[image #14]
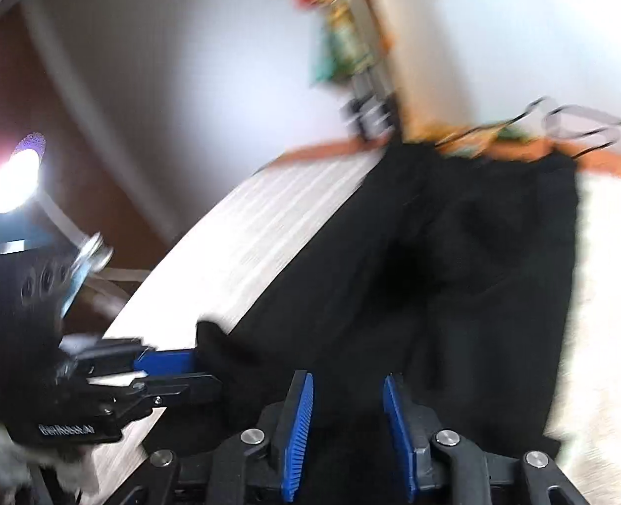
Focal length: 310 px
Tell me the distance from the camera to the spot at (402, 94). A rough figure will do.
That's 35 cm.
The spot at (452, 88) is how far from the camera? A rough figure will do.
About 32 cm.
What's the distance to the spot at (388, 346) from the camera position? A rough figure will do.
Close to 17 cm.
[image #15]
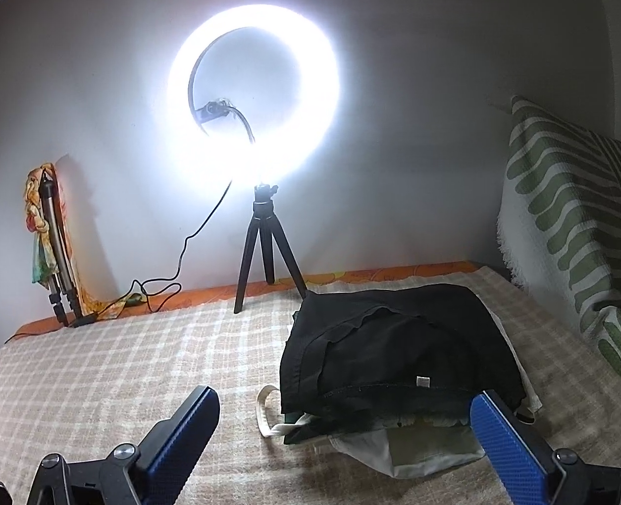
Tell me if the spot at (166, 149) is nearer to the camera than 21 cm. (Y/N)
N.
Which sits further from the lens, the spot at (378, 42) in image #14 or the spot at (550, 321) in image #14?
That's the spot at (378, 42) in image #14.
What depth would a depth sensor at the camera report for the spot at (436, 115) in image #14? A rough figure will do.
Looks like 36 cm.
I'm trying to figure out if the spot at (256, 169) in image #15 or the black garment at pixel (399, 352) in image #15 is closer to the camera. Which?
The black garment at pixel (399, 352) in image #15 is the nearer one.
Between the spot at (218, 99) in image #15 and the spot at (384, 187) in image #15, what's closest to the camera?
Looks like the spot at (218, 99) in image #15.
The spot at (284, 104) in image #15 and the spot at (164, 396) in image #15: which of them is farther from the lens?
I think the spot at (284, 104) in image #15.
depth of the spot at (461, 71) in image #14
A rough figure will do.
30 cm, roughly.
